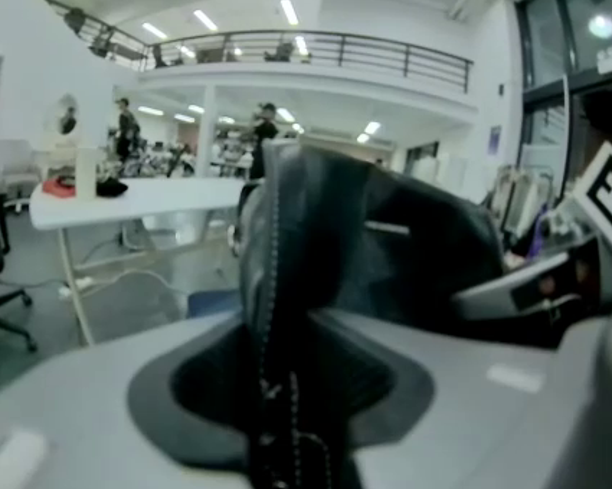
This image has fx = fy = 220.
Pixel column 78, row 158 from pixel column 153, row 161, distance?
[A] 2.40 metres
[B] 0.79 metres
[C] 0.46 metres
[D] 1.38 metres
[D]

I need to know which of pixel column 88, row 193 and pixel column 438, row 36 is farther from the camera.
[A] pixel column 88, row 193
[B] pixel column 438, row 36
[B]

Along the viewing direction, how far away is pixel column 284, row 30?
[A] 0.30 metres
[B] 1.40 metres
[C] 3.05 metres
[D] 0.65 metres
[C]

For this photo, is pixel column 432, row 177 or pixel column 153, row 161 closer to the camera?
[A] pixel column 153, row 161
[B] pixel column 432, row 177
[A]

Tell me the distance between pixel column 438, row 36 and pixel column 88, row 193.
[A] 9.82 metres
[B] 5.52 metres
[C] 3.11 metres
[B]

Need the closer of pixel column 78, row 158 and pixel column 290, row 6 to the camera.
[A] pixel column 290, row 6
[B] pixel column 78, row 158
[B]

